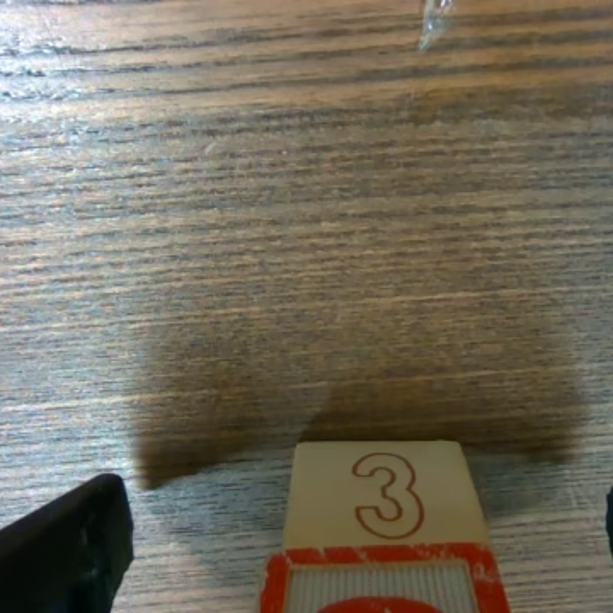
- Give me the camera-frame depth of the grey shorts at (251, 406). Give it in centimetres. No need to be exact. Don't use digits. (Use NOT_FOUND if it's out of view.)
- NOT_FOUND
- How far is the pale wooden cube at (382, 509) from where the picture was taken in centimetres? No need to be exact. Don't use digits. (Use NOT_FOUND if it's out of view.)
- eight centimetres
